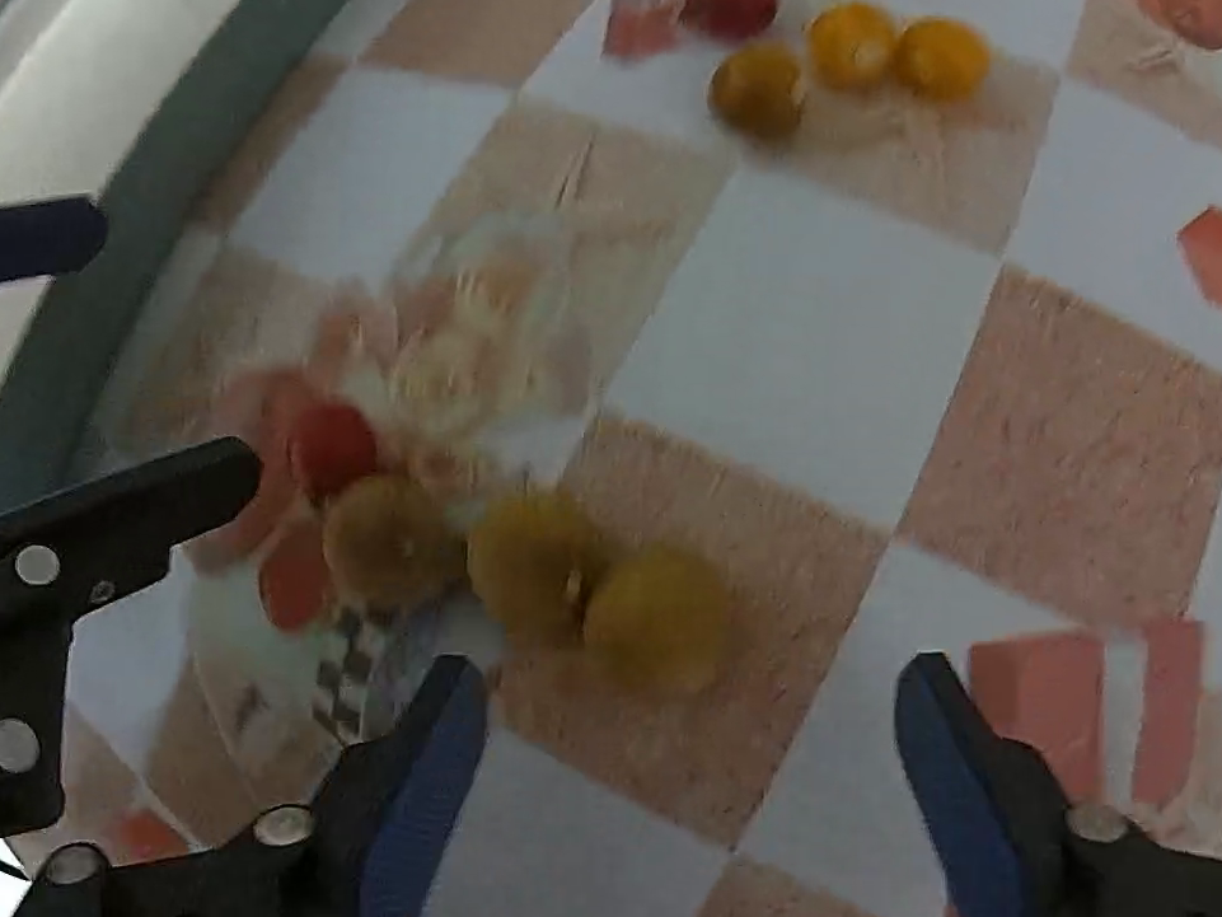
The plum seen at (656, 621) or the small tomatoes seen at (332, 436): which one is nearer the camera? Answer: plum
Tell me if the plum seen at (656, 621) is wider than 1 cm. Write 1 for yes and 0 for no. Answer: 1
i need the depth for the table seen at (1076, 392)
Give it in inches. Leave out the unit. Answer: 5.8
